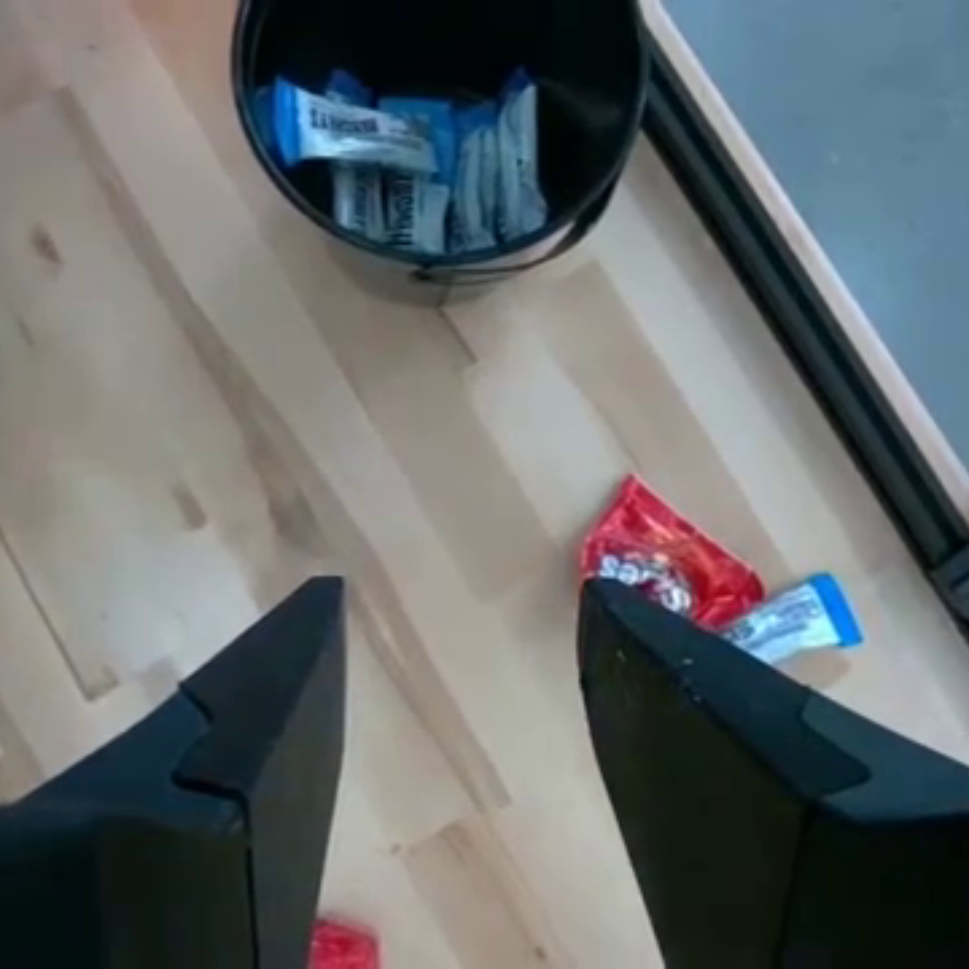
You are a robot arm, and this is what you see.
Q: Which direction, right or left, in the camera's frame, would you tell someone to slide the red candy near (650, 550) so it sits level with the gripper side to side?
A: left
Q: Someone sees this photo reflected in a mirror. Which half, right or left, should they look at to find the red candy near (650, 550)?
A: left
